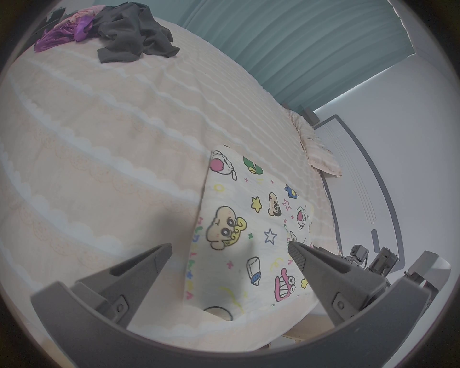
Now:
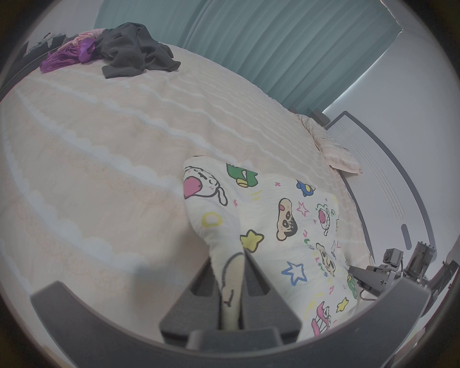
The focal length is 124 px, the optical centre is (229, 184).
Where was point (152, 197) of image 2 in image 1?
[153, 197]
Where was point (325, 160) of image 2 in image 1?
[307, 160]
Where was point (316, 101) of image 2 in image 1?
[309, 99]
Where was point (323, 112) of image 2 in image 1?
[314, 111]
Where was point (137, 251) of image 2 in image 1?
[144, 244]
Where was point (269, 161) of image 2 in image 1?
[254, 162]
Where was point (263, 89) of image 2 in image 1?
[259, 79]
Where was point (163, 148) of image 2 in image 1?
[161, 150]
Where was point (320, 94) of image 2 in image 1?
[315, 93]
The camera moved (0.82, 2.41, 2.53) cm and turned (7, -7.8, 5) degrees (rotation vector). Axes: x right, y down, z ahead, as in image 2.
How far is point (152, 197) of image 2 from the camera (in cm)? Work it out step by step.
Match in image 1: (153, 197)
Lens distortion: too large to triangulate
Estimated depth ≈ 9.9 cm
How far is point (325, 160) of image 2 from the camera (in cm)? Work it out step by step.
Match in image 1: (307, 160)
Lens distortion: too large to triangulate
Estimated depth ≈ 62.4 cm
